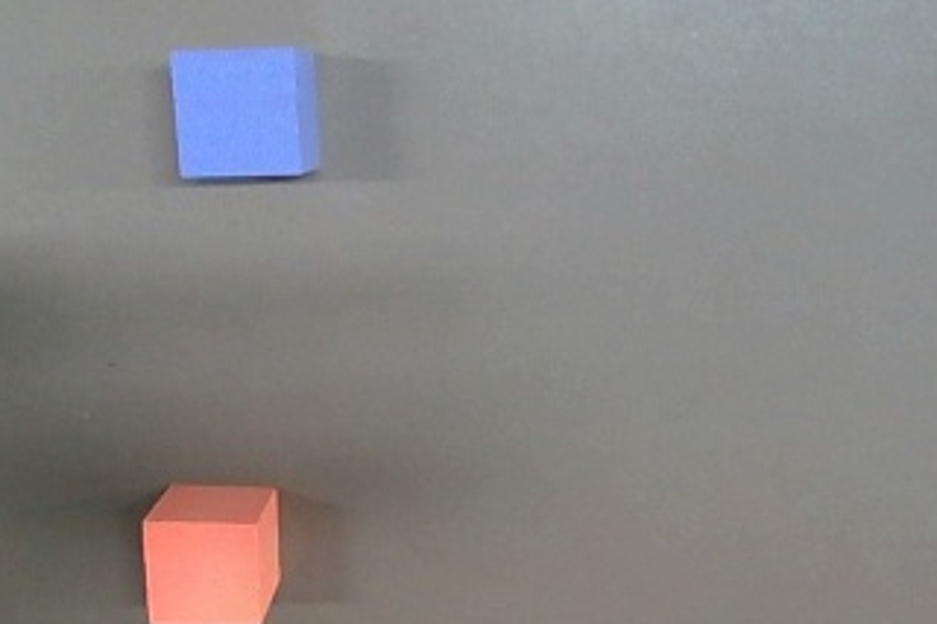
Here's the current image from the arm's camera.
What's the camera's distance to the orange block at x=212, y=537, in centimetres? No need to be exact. 60
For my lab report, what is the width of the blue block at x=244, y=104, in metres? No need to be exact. 0.07
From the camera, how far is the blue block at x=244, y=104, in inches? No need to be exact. 21
